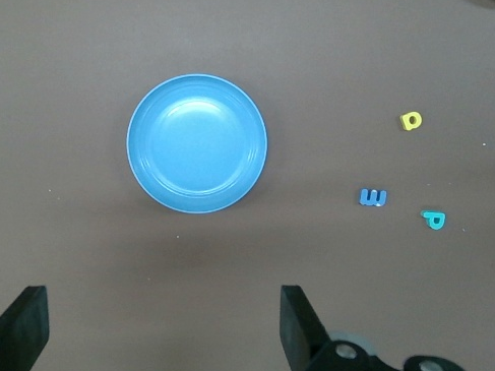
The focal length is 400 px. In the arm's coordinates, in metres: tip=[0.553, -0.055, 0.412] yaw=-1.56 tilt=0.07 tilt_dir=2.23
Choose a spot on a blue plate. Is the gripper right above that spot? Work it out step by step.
Blue plate: pixel (197, 143)
Going straight down, the gripper lands at: (198, 152)
Offset right in the image: about -0.002 m
Offset up in the image: about 0.012 m
Image right, in the arm's axes = (cos(yaw), sin(yaw)) = (cos(-1.56), sin(-1.56)) = (0.011, -1.000)
Image up, in the arm's axes = (-sin(yaw), cos(yaw)) = (1.000, 0.011)
Move = offset right * image right + offset up * image up = -0.002 * (0.011, -1.000) + 0.012 * (1.000, 0.011) = (0.012, 0.002) m
Goal = tip + move = (0.553, -0.055) + (0.012, 0.002) = (0.565, -0.053) m
Length of the move = sqrt(0.012^2 + 0.002^2) = 0.012 m
Lined up (within 0.02 m)? 0.012 < 0.02, so yes
